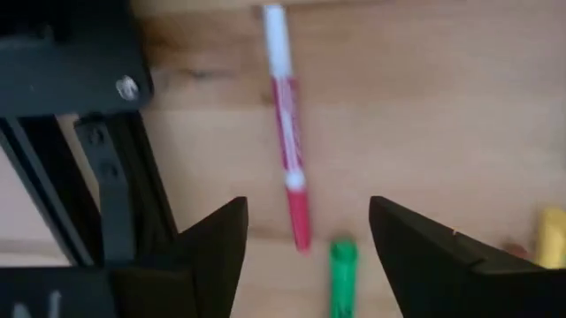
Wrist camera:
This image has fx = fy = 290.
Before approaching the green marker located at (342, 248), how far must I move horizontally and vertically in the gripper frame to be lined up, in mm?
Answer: Right: 27mm, down: 60mm.
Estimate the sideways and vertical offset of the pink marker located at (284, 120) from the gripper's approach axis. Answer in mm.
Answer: Left: 11mm, up: 24mm.
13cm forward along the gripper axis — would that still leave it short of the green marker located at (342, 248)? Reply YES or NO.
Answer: NO.
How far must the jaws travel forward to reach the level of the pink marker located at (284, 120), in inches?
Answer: 2.0in.
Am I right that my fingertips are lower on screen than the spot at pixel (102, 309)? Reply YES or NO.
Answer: NO.
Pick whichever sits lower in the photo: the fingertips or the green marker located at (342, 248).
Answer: The green marker located at (342, 248).
